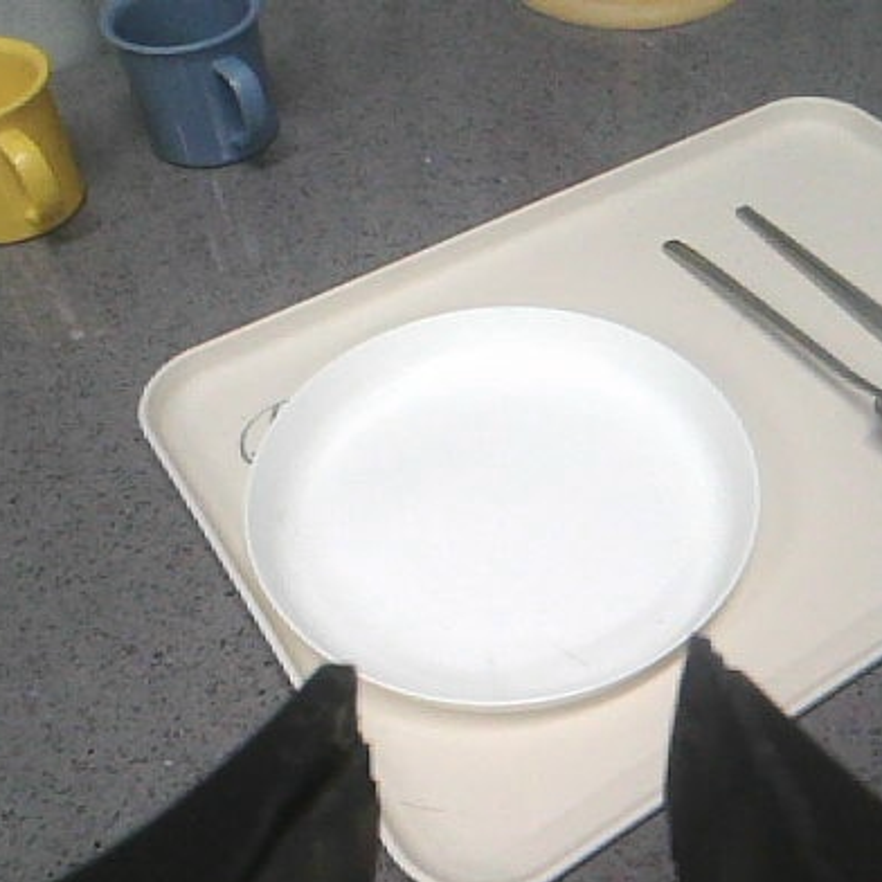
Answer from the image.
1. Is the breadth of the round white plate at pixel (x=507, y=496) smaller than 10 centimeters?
No.
